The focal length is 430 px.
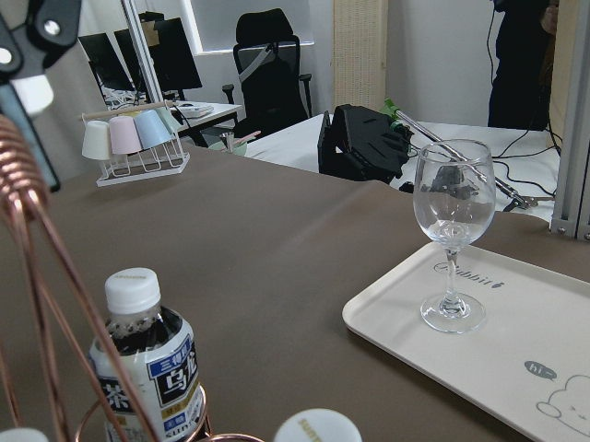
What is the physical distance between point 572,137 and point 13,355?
0.761 metres

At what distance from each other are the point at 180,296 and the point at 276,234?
0.642 ft

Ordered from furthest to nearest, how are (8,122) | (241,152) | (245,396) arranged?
(241,152) > (245,396) > (8,122)

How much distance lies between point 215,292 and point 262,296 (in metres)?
0.074

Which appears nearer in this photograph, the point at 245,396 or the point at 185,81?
the point at 245,396

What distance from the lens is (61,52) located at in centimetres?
15.1

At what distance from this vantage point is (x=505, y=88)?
1.441 meters

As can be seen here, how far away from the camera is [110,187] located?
1098 millimetres

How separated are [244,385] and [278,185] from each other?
535 millimetres

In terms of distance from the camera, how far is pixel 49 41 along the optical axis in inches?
5.70

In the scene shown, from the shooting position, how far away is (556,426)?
350 mm

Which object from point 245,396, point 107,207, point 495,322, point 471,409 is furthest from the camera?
point 107,207

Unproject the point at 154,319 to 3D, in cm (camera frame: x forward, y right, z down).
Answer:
(27.4, -9.1, 6.5)

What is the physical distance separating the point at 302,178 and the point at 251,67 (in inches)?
99.08

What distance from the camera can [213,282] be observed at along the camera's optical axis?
62.9 centimetres

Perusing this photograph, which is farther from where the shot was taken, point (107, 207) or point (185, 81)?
point (185, 81)

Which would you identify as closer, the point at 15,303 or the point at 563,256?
the point at 563,256

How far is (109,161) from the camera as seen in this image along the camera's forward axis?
116.9 cm

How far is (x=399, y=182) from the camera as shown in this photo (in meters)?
1.069

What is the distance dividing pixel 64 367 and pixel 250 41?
3.054m

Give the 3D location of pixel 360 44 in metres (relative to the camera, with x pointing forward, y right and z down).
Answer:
(2.665, 0.404, -1.096)

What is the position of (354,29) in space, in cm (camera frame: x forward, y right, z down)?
(266.6, 36.4, -118.9)

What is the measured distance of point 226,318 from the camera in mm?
550
